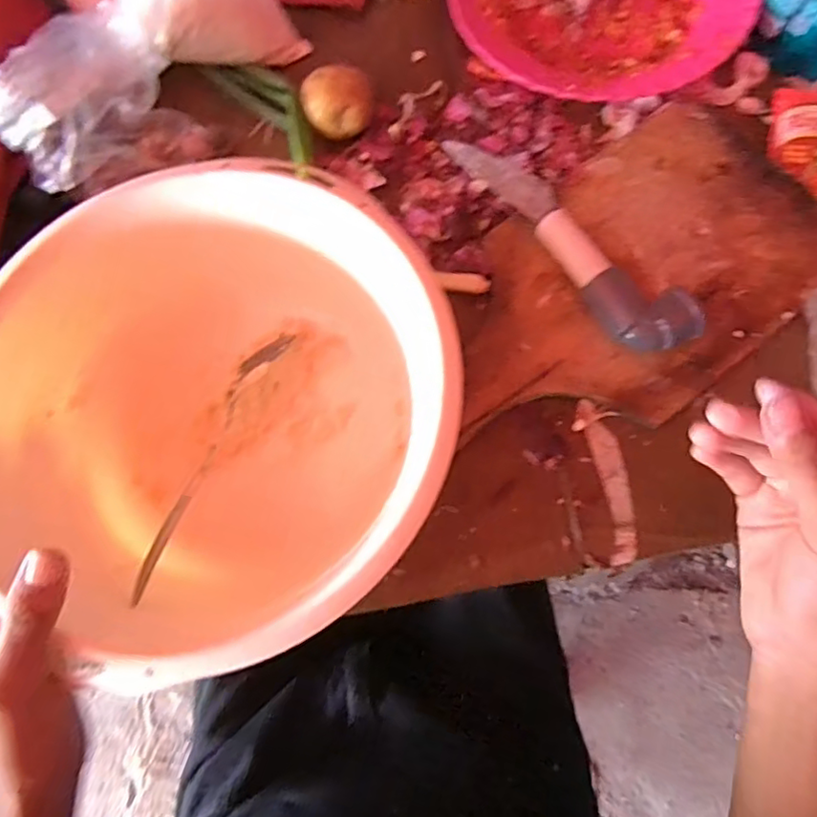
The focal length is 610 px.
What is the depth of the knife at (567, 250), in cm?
38.0
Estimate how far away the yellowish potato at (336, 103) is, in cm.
42.8
